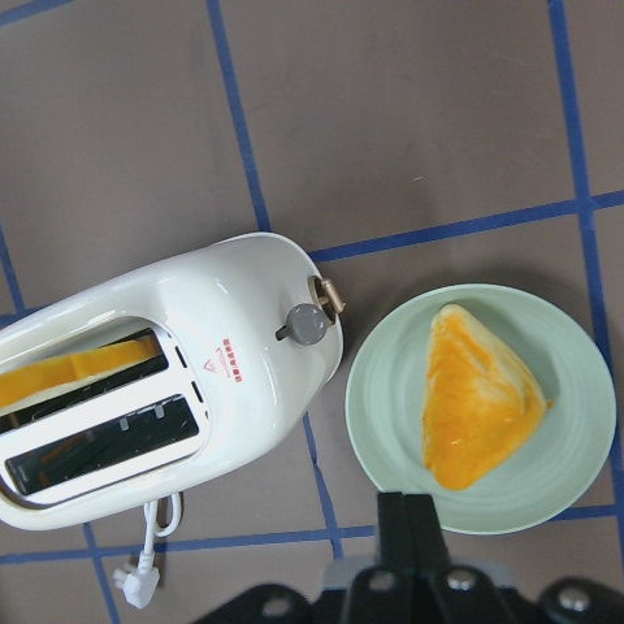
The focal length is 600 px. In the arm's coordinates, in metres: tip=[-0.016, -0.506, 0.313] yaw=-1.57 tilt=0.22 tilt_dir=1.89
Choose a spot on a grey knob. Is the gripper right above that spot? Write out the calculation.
Grey knob: at (306, 325)
Going straight down, the gripper lands at: (457, 331)
Error right in the picture ≈ -0.080 m
Error up in the picture ≈ 0.022 m
Picture right, in the arm's axes = (cos(yaw), sin(yaw)) = (cos(-1.57), sin(-1.57)) = (0.001, -1.000)
Picture up, in the arm's axes = (-sin(yaw), cos(yaw)) = (1.000, 0.001)
Move = error right × picture right + error up × picture up = -0.080 × (0.001, -1.000) + 0.022 × (1.000, 0.001) = (0.022, 0.080) m
Goal = tip + move = (-0.016, -0.506) + (0.022, 0.080) = (0.006, -0.426) m
Distance to move = √(0.022² + 0.080²) = 0.083 m
Lined up (within 0.02 m)? 0.083 ≥ 0.02, so no
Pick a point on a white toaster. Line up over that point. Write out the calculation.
White toaster: at (190, 415)
Going straight down, the gripper lands at: (457, 331)
Error right in the picture ≈ -0.145 m
Error up in the picture ≈ -0.029 m
Picture right, in the arm's axes = (cos(yaw), sin(yaw)) = (cos(-1.57), sin(-1.57)) = (0.001, -1.000)
Picture up, in the arm's axes = (-sin(yaw), cos(yaw)) = (1.000, 0.001)
Move = error right × picture right + error up × picture up = -0.145 × (0.001, -1.000) + (-0.029) × (1.000, 0.001) = (-0.029, 0.145) m
Goal = tip + move = (-0.016, -0.506) + (-0.029, 0.145) = (-0.045, -0.361) m
Distance to move = √((-0.029)² + 0.145²) = 0.148 m
Lined up before moving (within 0.02 m)? 0.148 ≥ 0.02, so no
